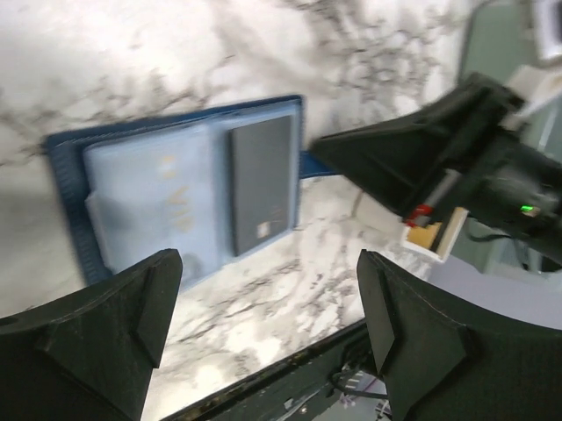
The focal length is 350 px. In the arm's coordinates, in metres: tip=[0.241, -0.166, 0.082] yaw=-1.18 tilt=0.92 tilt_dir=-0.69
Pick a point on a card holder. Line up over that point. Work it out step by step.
Card holder: at (199, 183)
Going straight down, the gripper lands at: (184, 214)
Error right in the picture ≈ 0.011 m
Error up in the picture ≈ 0.015 m
Picture right, in the arm's axes = (cos(yaw), sin(yaw)) = (cos(-1.18), sin(-1.18)) = (0.381, -0.925)
Picture up, in the arm's axes = (-sin(yaw), cos(yaw)) = (0.925, 0.381)
Move = error right × picture right + error up × picture up = 0.011 × (0.381, -0.925) + 0.015 × (0.925, 0.381) = (0.018, -0.004) m
New position = tip + move = (0.241, -0.166) + (0.018, -0.004) = (0.259, -0.170) m
Length of the move = √(0.018² + (-0.004)²) = 0.018 m
Lined up already (within 0.02 m)? 0.018 < 0.02, so yes
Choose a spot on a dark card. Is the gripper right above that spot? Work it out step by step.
Dark card: at (260, 145)
Going straight down, the gripper lands at: (184, 214)
Error right in the picture ≈ 0.057 m
Error up in the picture ≈ 0.025 m
Picture right, in the arm's axes = (cos(yaw), sin(yaw)) = (cos(-1.18), sin(-1.18)) = (0.381, -0.925)
Picture up, in the arm's axes = (-sin(yaw), cos(yaw)) = (0.925, 0.381)
Move = error right × picture right + error up × picture up = 0.057 × (0.381, -0.925) + 0.025 × (0.925, 0.381) = (0.045, -0.043) m
New position = tip + move = (0.241, -0.166) + (0.045, -0.043) = (0.286, -0.209) m
Length of the move = √(0.045² + (-0.043)²) = 0.062 m
Lined up (within 0.02 m)? 0.062 ≥ 0.02, so no
